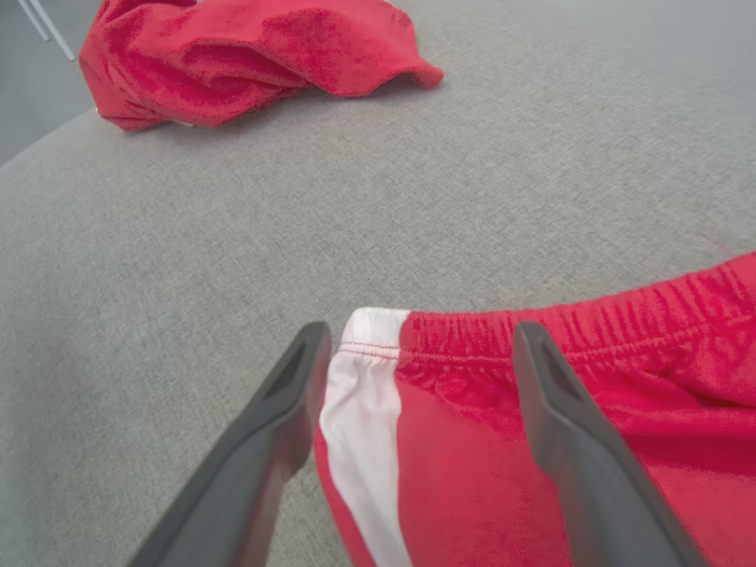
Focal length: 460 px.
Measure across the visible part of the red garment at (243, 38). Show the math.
Physical size ≈ 20.1 cm
Edges: (80, 61), (407, 16)
Size in the image = √((407 − 80)² + (61 − 16)²) = 330 px
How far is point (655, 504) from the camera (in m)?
0.062
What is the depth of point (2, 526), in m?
0.174
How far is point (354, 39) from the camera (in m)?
0.252
